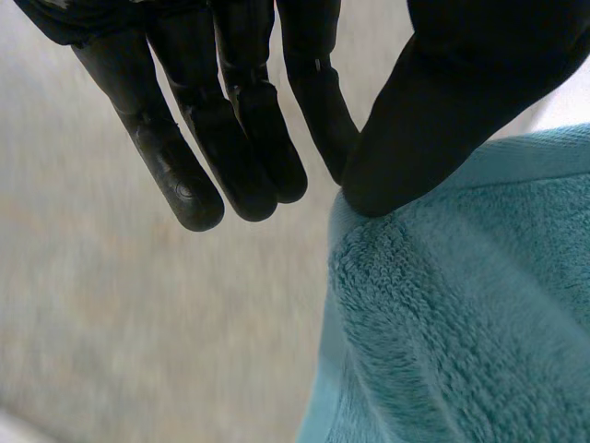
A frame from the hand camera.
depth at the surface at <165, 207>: 0.55m.
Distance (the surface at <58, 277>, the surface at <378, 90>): 0.58m.
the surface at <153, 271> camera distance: 0.54m.
